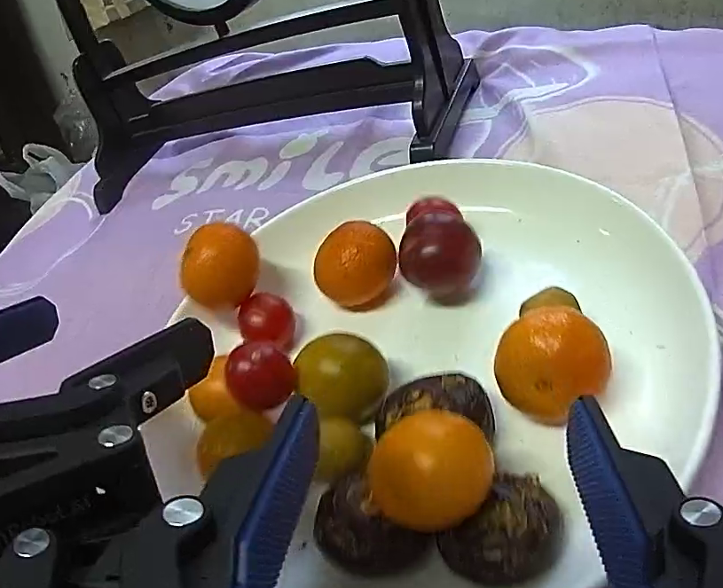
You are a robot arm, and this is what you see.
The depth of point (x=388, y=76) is 39 centimeters.
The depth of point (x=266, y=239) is 31 centimeters.
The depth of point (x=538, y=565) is 15 centimeters.
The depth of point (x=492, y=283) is 26 centimeters.
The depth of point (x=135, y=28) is 117 centimeters.
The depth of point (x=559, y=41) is 42 centimeters.
